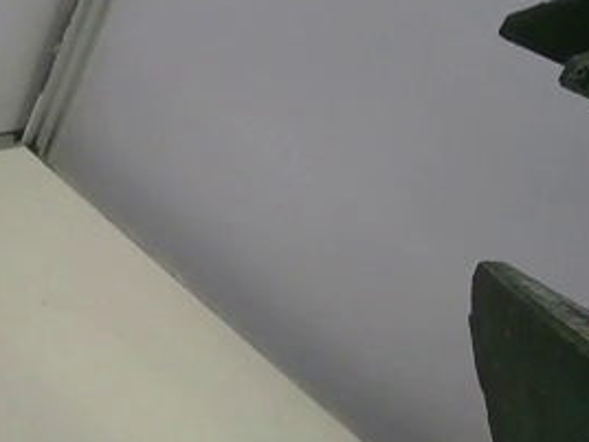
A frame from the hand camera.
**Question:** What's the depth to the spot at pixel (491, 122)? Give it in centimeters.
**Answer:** about 87.0 cm

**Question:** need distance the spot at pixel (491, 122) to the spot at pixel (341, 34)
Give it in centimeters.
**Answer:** about 18.6 cm

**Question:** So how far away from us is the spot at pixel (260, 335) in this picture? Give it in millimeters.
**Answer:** about 1051 mm

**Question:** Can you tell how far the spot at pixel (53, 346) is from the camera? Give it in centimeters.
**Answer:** about 82.1 cm

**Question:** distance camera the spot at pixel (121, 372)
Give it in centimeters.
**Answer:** about 83.5 cm

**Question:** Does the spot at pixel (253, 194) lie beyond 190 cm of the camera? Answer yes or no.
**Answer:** no

